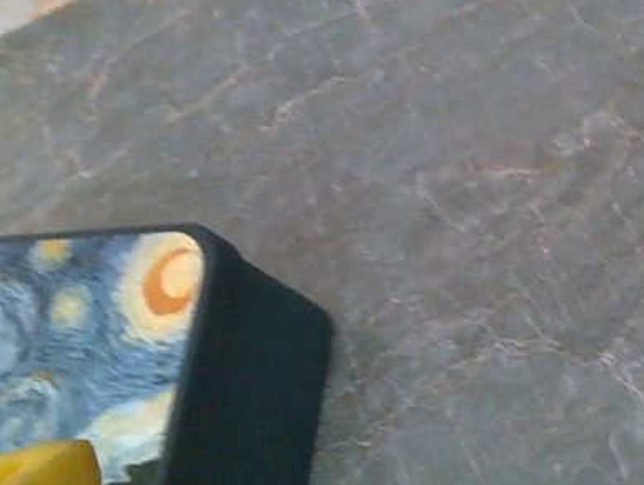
The spot at pixel (143,72) is at a depth of 37 centimeters.
The distance from the camera to the spot at pixel (287,292) is 22 centimeters.
The 3D distance between the spot at pixel (287,292) and the spot at pixel (17,267) comes to 9 centimeters.
The nearer to the camera, of the spot at pixel (598,477) and the spot at pixel (302,460), is the spot at pixel (598,477).
From the viewpoint, the spot at pixel (361,349) is farther than the spot at pixel (198,345) by approximately 6 centimeters.
The estimated depth of the spot at pixel (17,267) from the camera is 23 centimeters.
